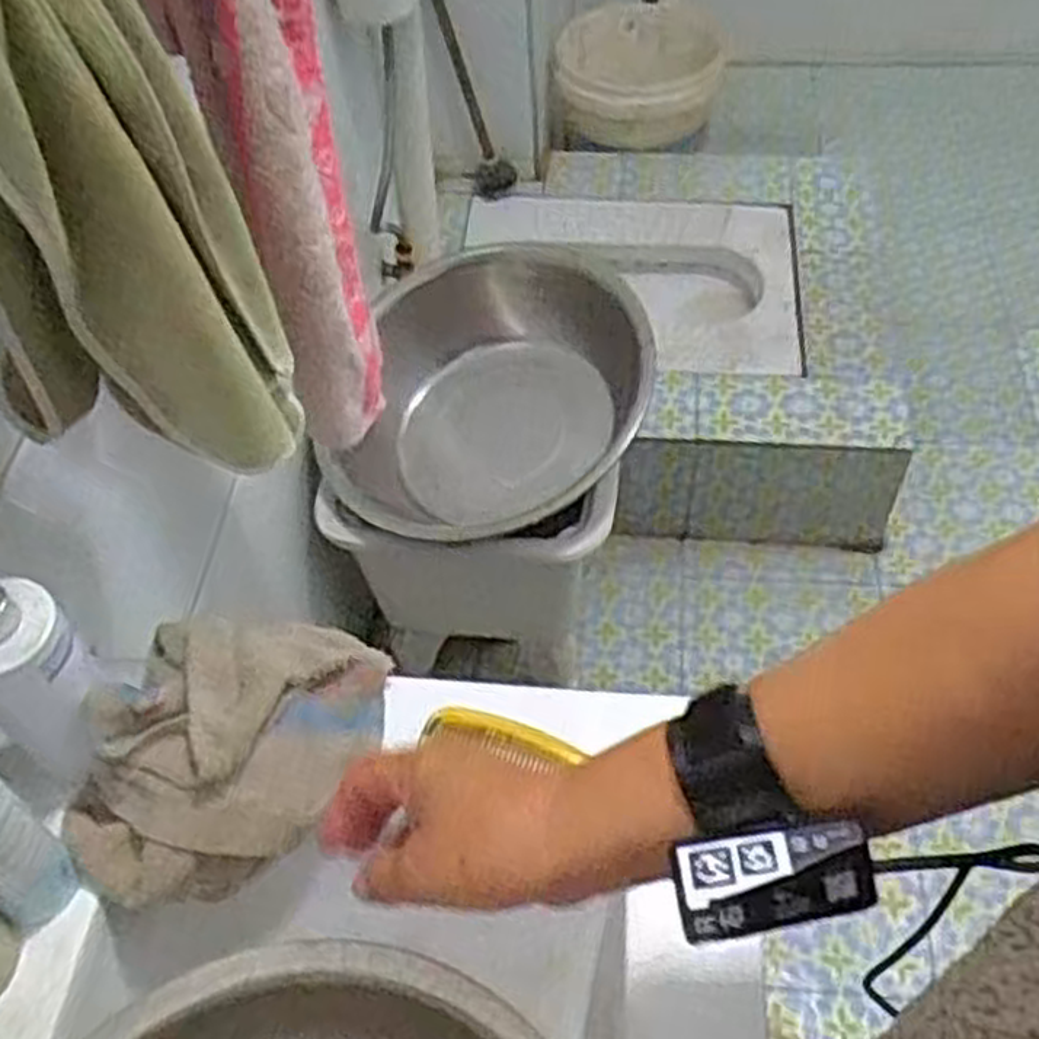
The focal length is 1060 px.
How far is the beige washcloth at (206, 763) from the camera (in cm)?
59.2
